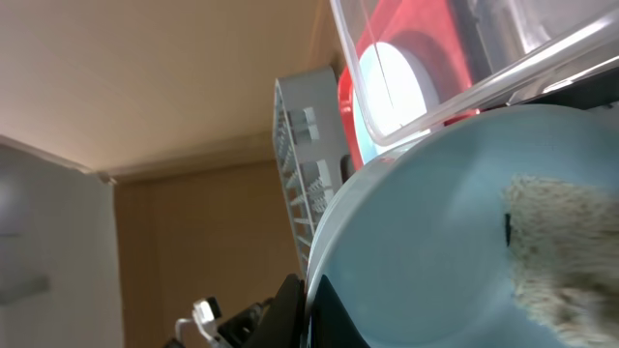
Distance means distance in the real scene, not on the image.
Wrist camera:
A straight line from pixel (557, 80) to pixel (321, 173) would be 39.2 centimeters long.
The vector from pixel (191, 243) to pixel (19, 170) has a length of 62.9 centimeters.
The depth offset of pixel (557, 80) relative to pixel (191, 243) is -96.1 centimeters.
